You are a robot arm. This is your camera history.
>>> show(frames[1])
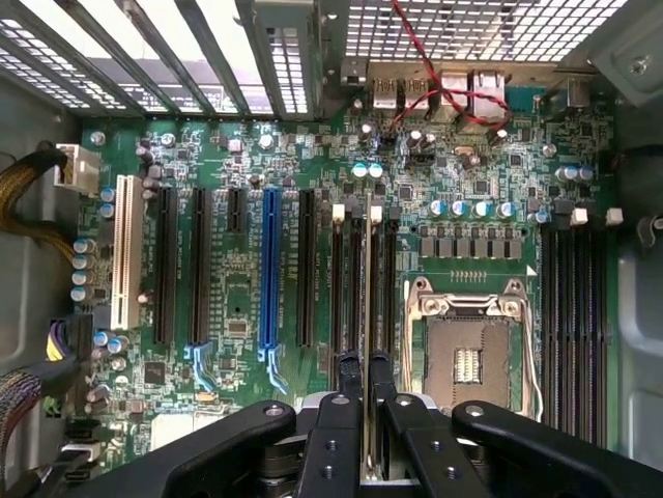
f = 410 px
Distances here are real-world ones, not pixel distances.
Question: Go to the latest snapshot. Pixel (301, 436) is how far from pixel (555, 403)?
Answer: ~7.8 inches

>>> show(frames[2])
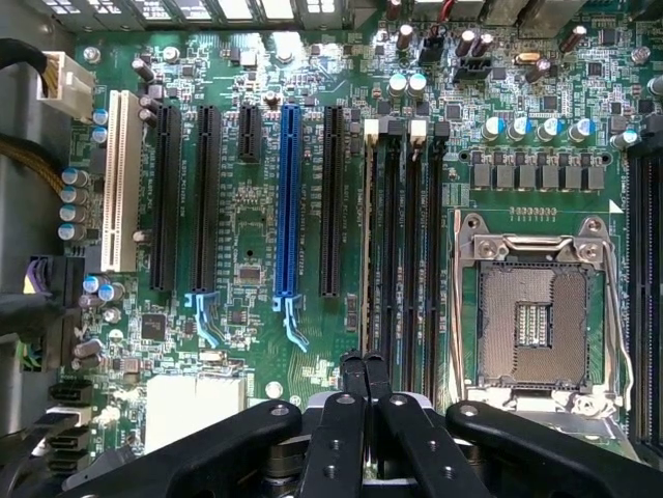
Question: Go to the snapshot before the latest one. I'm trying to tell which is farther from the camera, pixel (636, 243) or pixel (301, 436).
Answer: pixel (636, 243)

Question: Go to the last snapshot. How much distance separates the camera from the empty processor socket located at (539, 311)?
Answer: ~7.4 inches

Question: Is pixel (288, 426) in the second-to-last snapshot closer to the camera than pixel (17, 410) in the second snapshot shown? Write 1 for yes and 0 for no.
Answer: 1

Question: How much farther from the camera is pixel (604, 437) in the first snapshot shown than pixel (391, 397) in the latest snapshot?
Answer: 4.6 inches

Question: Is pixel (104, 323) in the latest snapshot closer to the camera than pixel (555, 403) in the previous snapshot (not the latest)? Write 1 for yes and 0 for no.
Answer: 1

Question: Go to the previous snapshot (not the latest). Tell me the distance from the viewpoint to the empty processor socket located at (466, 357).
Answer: ~9.3 inches

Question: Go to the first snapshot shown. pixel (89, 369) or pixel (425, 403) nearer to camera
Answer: pixel (425, 403)

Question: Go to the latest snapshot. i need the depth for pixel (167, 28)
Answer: ~8.1 inches

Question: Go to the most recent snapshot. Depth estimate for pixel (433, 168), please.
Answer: ~7.5 inches

